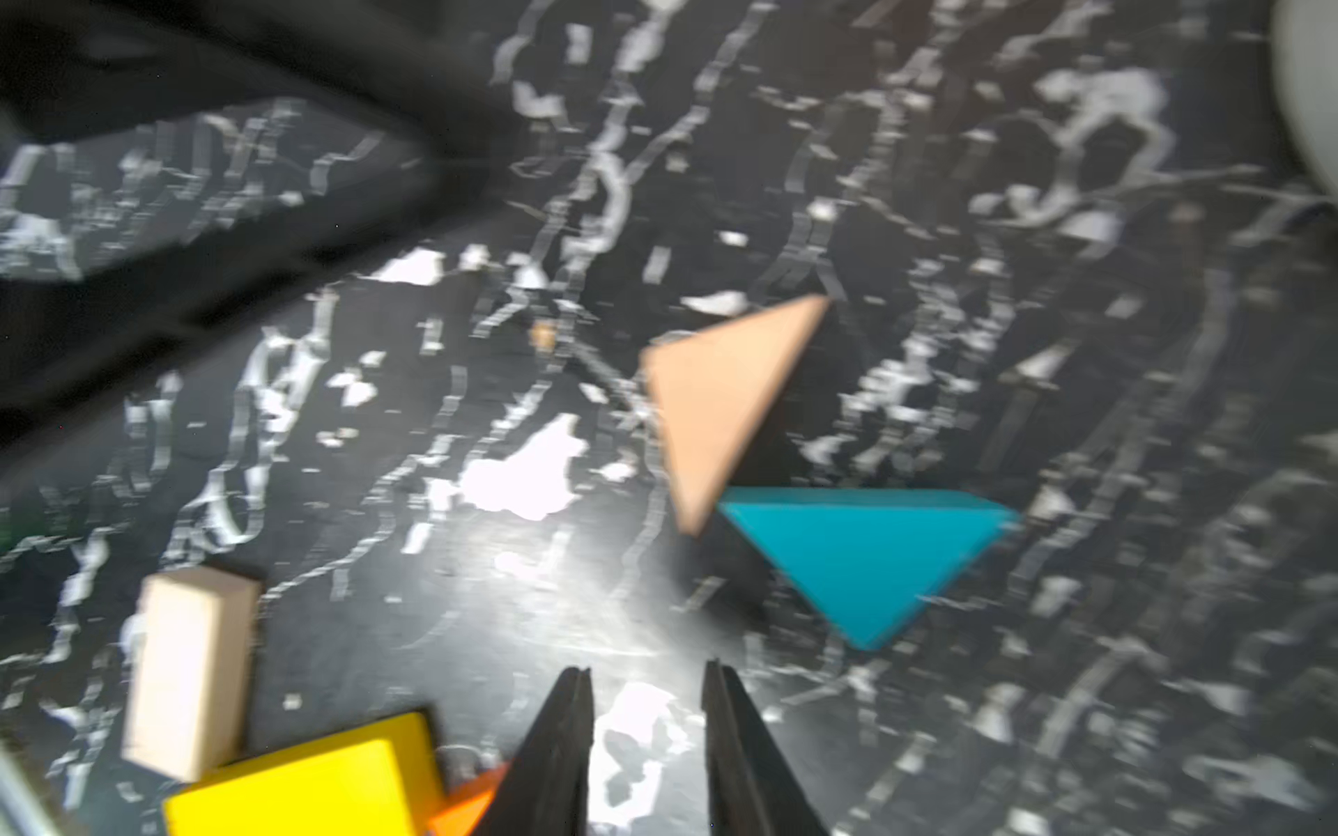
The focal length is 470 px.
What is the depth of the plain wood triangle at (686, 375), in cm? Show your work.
Real span ≈ 3.0 cm
Edges: (644, 351), (763, 419)
Apparent span = √((763 - 644)² + (419 - 351)²) = 137 px
Depth = focal length × real span / apparent span = 470 × 3.0 / 137 = 10.3 cm
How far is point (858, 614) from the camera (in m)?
0.099
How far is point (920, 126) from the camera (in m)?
0.124
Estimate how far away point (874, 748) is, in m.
0.124
